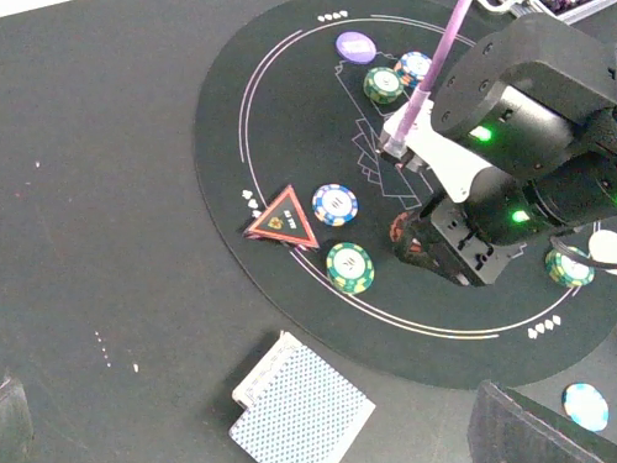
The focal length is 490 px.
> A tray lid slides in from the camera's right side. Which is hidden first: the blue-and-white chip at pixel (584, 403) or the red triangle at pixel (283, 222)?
the blue-and-white chip
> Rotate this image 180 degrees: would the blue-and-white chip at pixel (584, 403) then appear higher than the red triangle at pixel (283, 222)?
yes
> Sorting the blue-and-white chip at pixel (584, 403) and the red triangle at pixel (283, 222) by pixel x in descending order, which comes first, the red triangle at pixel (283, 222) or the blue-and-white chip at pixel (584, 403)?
the blue-and-white chip
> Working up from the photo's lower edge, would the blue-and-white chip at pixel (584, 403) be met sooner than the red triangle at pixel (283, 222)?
yes
